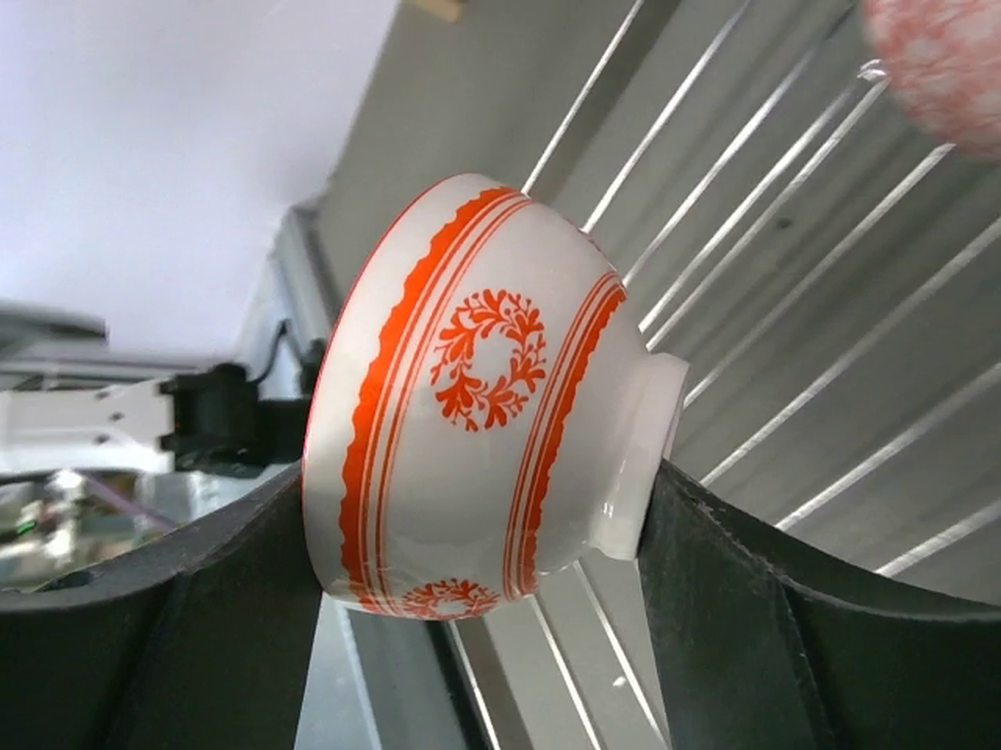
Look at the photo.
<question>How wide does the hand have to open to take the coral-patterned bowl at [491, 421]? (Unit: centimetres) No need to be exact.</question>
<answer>7</answer>
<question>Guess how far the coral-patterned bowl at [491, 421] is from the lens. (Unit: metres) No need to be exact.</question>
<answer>0.11</answer>
